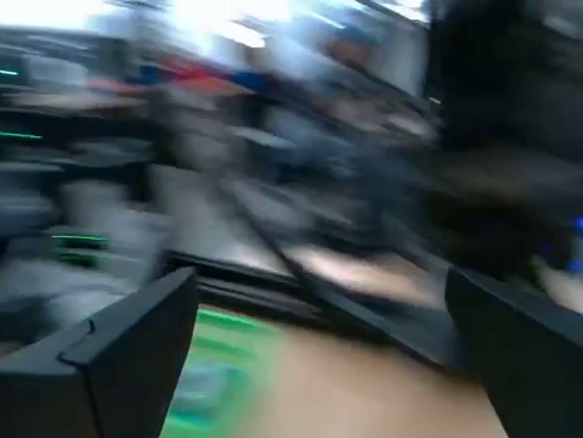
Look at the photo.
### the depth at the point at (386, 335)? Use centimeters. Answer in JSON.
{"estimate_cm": 35}

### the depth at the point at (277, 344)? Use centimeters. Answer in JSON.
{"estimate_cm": 37}

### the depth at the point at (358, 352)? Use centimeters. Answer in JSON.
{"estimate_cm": 35}

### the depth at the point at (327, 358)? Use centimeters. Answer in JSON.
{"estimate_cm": 35}

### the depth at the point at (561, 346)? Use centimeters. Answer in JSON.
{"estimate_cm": 7}

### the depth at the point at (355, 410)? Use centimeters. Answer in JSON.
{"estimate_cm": 30}

